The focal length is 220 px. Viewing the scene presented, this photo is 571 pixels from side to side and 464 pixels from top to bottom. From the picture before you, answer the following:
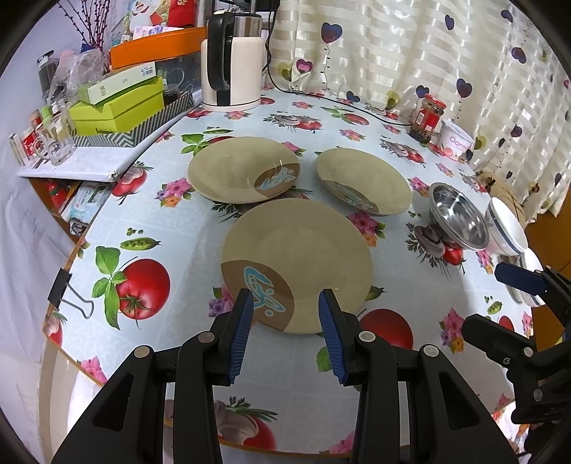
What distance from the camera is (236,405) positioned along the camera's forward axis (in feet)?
0.447

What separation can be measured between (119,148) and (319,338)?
47.2cm

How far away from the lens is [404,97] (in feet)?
1.555

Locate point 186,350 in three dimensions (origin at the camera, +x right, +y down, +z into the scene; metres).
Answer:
(-0.036, 0.041, 0.068)

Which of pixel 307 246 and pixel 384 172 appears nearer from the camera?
pixel 307 246

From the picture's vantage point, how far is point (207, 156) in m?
0.283

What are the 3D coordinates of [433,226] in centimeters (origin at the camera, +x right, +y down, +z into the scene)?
(22.4, -1.9, 27.5)

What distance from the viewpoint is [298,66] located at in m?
0.504

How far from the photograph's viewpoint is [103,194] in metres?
0.285

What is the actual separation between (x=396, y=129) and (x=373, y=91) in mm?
149

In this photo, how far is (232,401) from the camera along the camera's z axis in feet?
0.454

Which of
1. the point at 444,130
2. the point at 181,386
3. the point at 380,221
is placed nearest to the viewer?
the point at 181,386

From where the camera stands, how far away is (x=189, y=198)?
25.5 cm

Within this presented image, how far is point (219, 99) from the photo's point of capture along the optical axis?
1.268 ft

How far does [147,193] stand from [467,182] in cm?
66.4

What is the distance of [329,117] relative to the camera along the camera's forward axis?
0.451 metres

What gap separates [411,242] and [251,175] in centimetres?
22.8

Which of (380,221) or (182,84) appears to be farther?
(182,84)

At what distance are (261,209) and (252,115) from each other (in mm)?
289

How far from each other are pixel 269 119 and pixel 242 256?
33.1 cm

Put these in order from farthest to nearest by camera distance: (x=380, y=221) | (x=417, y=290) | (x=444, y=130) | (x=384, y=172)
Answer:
1. (x=444, y=130)
2. (x=384, y=172)
3. (x=380, y=221)
4. (x=417, y=290)

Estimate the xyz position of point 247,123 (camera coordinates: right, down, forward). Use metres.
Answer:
(-0.071, -0.228, 0.384)
